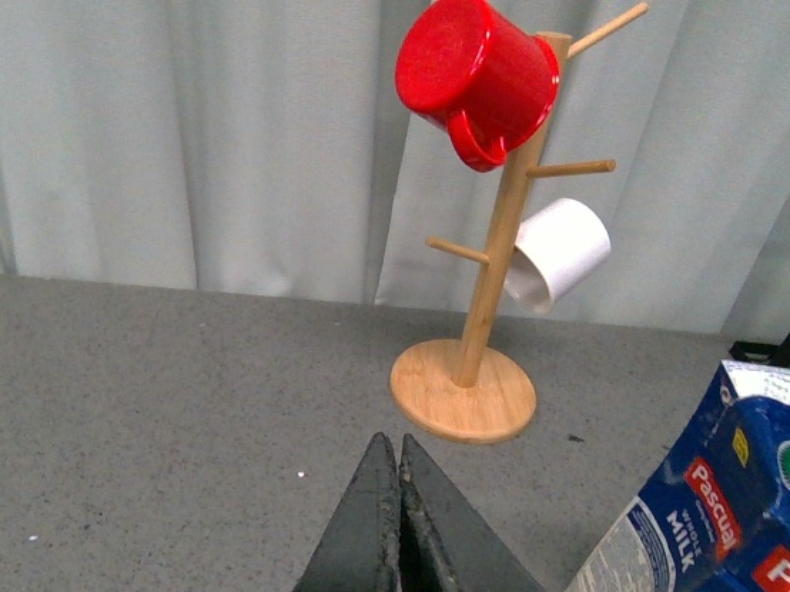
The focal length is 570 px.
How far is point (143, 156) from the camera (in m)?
0.535
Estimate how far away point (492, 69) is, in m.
0.298
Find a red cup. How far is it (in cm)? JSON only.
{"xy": [478, 77], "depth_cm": 29.6}
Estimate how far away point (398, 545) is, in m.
0.079
